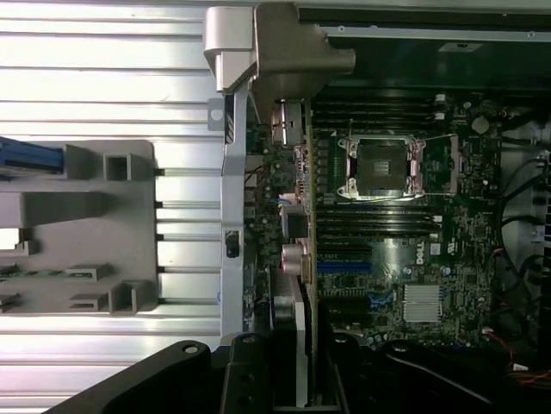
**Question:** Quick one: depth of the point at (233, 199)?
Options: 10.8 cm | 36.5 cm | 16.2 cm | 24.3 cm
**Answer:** 24.3 cm

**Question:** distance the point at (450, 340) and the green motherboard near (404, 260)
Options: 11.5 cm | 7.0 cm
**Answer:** 11.5 cm

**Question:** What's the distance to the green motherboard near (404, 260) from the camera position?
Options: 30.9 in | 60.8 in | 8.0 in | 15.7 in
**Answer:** 15.7 in

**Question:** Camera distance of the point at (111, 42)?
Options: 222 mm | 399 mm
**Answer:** 399 mm

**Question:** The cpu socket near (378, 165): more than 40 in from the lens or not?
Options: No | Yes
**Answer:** No

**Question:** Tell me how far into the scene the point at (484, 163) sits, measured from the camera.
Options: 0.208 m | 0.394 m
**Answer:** 0.394 m

